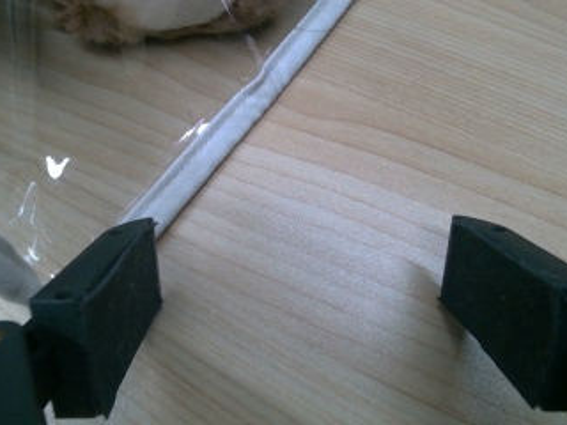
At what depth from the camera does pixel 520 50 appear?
15.5 cm

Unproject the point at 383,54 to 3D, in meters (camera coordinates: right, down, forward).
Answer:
(0.039, -0.062, 0.152)

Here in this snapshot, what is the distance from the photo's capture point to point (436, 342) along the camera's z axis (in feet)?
0.327

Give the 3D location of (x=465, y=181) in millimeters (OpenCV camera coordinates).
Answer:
(58, -10, 124)

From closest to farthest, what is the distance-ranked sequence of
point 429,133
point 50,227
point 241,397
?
1. point 241,397
2. point 50,227
3. point 429,133

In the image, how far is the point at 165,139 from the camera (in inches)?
5.13

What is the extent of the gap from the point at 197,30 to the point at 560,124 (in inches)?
5.49

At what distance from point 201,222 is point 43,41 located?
0.111m

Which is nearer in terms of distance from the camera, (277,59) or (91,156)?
(91,156)

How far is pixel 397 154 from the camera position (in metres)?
0.129

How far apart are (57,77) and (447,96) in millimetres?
147

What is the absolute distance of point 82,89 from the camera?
0.463 feet

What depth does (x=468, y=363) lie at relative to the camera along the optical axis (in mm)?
97

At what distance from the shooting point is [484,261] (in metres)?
0.077

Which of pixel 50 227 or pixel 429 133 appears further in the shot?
pixel 429 133

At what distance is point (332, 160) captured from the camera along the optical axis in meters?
0.127

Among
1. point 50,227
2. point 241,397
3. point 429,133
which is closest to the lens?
point 241,397

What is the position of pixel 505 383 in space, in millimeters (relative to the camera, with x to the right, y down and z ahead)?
(54, 42, 95)

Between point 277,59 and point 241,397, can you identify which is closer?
point 241,397

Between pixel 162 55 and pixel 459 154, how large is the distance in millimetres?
117

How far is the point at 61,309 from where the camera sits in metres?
0.056

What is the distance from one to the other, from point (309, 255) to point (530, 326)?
0.057 m

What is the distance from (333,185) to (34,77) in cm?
12.2
